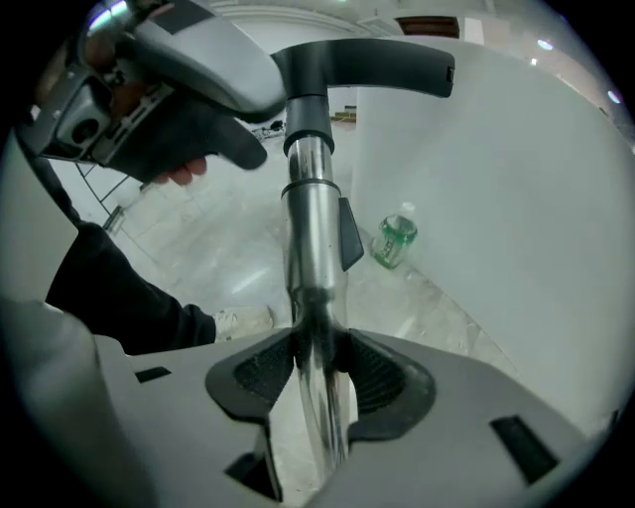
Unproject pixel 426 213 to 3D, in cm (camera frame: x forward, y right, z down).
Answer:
(34.8, 27.9, -11.5)

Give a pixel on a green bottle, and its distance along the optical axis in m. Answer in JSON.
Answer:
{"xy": [397, 240], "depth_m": 0.366}

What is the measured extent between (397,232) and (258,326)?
1.357 feet

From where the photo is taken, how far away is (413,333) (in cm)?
34.2

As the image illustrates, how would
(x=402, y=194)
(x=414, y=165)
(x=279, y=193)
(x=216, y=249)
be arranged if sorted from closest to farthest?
1. (x=414, y=165)
2. (x=402, y=194)
3. (x=216, y=249)
4. (x=279, y=193)

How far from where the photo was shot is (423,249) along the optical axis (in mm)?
408

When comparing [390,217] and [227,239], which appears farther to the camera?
[227,239]

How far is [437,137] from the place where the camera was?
0.743 feet

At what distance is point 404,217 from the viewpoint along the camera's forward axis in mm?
357

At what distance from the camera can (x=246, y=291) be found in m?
0.44

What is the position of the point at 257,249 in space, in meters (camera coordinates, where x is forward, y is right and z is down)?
(0.544, -0.242, -0.028)

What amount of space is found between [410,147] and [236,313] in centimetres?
57.8

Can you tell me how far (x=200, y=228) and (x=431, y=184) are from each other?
94.1 cm

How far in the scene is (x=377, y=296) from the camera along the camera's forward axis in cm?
41.0

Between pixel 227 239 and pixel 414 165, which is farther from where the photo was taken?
pixel 227 239

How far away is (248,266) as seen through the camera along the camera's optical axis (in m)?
0.50

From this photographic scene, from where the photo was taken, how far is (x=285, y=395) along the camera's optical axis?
272mm

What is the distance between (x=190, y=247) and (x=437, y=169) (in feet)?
3.04

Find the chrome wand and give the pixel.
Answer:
(310, 229)
